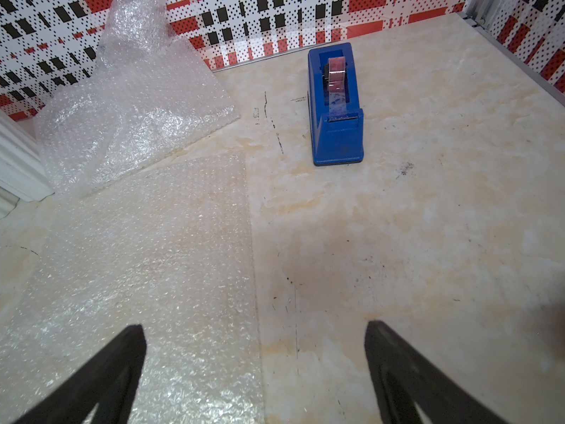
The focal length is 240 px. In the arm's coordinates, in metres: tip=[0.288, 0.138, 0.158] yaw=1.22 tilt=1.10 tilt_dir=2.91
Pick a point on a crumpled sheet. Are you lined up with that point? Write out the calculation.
Crumpled sheet: pixel (130, 110)
Spot straight below the gripper: (290, 370)
Error right in the image ≈ -0.206 m
Error up in the image ≈ 0.306 m
Image right, in the arm's axes = (cos(yaw), sin(yaw)) = (cos(1.22), sin(1.22)) = (0.344, 0.939)
Image up, in the arm's axes = (-sin(yaw), cos(yaw)) = (-0.939, 0.344)
Move = error right * image right + error up * image up = -0.206 * (0.344, 0.939) + 0.306 * (-0.939, 0.344) = (-0.358, -0.088) m
Target = tip + move = (0.288, 0.138) + (-0.358, -0.088) = (-0.070, 0.050) m
Length of the move = sqrt((-0.358)^2 + (-0.088)^2) = 0.369 m
Lined up (within 0.02 m)? 0.369 >= 0.02, so no
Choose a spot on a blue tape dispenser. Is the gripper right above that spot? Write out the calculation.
Blue tape dispenser: pixel (337, 106)
Spot straight below the gripper: (290, 370)
Error right in the image ≈ 0.085 m
Error up in the image ≈ 0.246 m
Image right, in the arm's axes = (cos(yaw), sin(yaw)) = (cos(1.22), sin(1.22)) = (0.344, 0.939)
Image up, in the arm's axes = (-sin(yaw), cos(yaw)) = (-0.939, 0.344)
Move = error right * image right + error up * image up = 0.085 * (0.344, 0.939) + 0.246 * (-0.939, 0.344) = (-0.202, 0.164) m
Target = tip + move = (0.288, 0.138) + (-0.202, 0.164) = (0.086, 0.302) m
Length of the move = sqrt((-0.202)^2 + 0.164^2) = 0.260 m
Lined up (within 0.02 m)? 0.260 >= 0.02, so no
